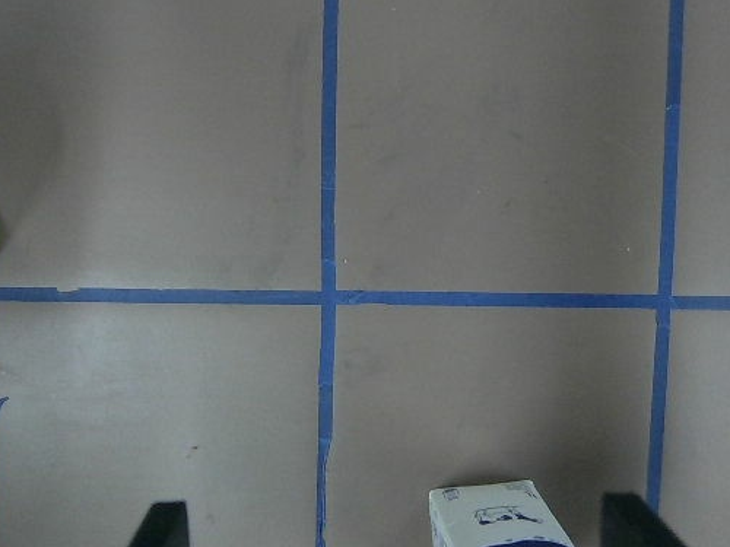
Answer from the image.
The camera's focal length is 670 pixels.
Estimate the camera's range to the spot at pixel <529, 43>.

Around 46.2 cm.

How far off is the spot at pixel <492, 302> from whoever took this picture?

It's 47.9 cm away.

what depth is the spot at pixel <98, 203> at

I'd estimate 46.3 cm.

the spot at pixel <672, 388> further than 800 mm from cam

no

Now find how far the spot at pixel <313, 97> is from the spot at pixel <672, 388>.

My estimate is 32.8 cm.

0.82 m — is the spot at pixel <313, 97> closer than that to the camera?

yes

